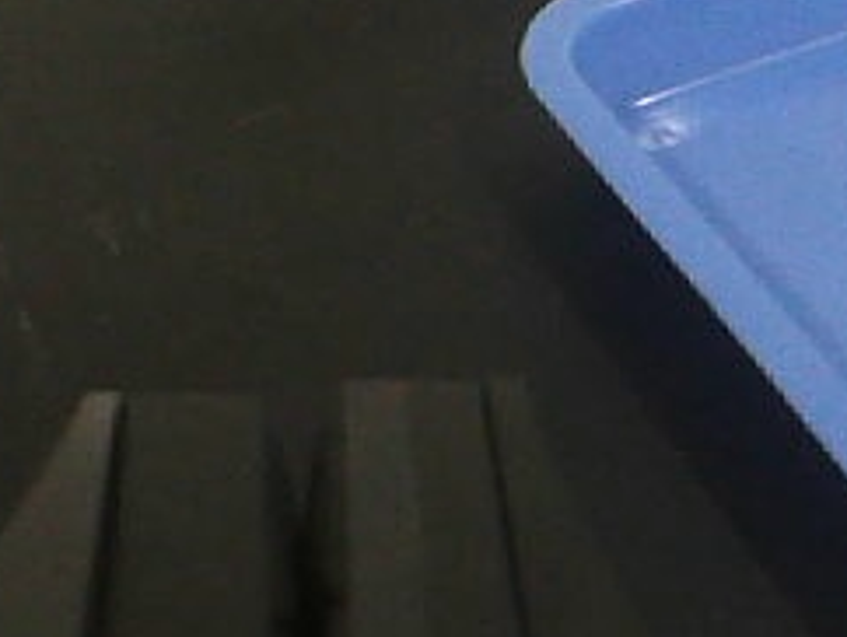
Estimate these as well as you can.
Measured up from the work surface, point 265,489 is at 24.1 centimetres.
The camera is 32.3 centimetres above the work surface.
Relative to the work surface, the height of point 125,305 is 0.0 centimetres.
